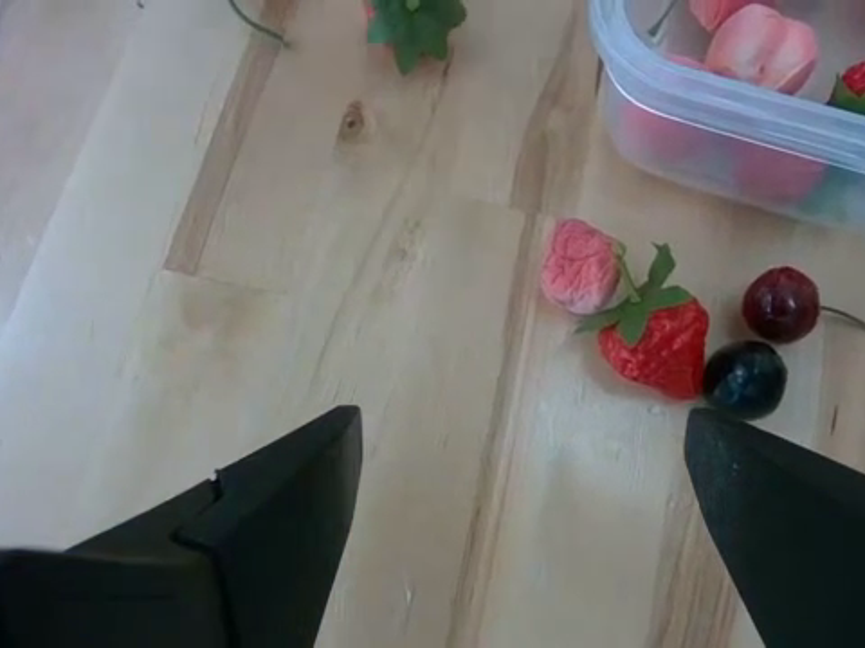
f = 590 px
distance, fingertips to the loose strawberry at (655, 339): 69 millimetres
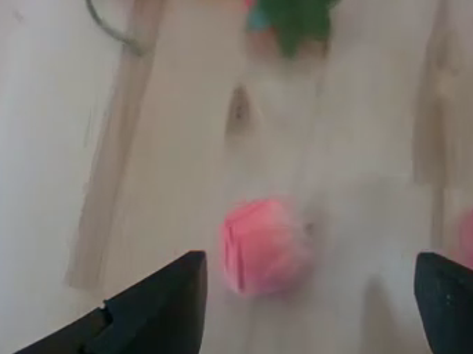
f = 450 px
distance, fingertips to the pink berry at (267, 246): 17 millimetres
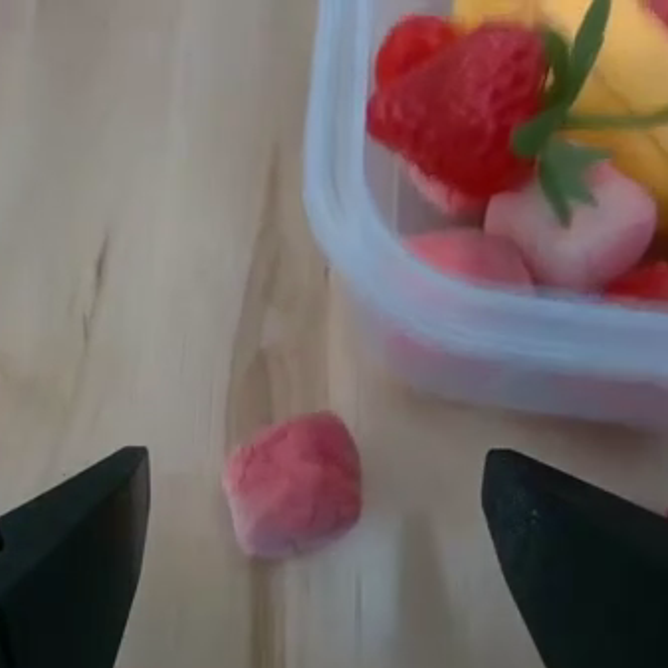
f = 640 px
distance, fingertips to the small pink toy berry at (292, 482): 9 millimetres
